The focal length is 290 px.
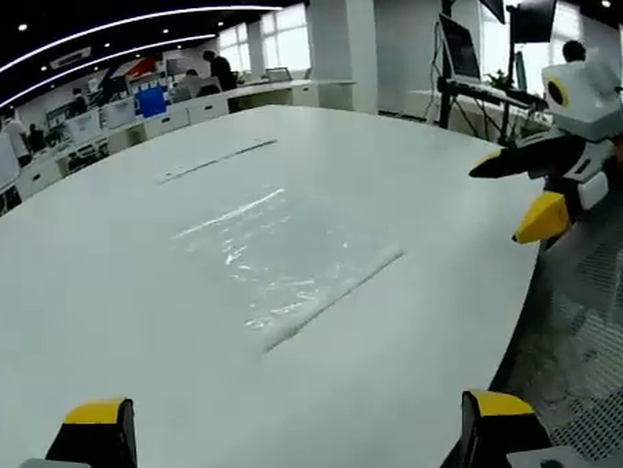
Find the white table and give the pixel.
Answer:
(52,293)

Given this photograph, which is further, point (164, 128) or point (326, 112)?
point (164, 128)

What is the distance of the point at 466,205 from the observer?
0.373 meters

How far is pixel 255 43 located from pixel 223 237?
22.062 feet

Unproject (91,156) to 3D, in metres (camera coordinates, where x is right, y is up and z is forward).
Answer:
(-2.840, 1.120, 2.926)

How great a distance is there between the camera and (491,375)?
162mm

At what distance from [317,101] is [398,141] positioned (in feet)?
9.577

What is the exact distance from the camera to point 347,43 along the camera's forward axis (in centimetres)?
367.1

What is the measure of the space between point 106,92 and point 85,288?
221.95 inches

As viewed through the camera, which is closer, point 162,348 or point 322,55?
point 162,348

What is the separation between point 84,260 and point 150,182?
0.877ft

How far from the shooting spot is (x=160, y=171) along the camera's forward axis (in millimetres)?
587

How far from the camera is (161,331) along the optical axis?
0.698 ft

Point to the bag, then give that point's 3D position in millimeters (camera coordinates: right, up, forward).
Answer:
(279,259), at (-31, -25, 289)

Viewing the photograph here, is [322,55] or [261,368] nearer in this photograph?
[261,368]

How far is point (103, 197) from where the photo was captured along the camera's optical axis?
509 millimetres

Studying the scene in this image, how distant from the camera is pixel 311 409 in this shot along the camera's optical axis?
157mm

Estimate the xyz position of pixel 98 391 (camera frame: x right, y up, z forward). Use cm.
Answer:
(-16.6, -11.8, 15.6)

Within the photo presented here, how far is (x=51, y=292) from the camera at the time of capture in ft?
0.846
